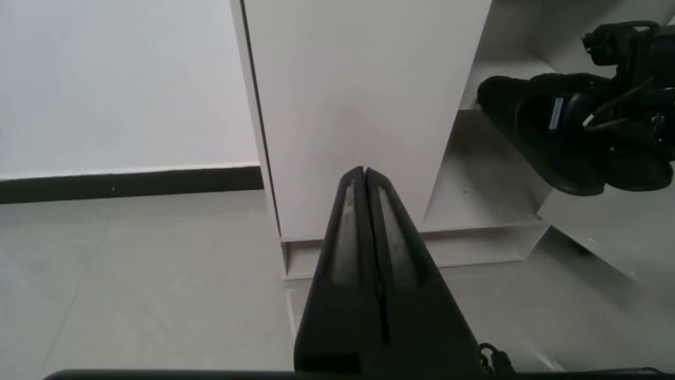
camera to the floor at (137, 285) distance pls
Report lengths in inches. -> 24.8 in
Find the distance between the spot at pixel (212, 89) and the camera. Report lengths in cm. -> 61.3 cm
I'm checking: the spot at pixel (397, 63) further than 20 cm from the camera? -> yes
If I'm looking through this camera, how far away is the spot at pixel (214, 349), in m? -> 0.562 m
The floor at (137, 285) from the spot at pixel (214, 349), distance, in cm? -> 19.9 cm
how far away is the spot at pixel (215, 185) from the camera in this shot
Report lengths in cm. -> 74.7 cm
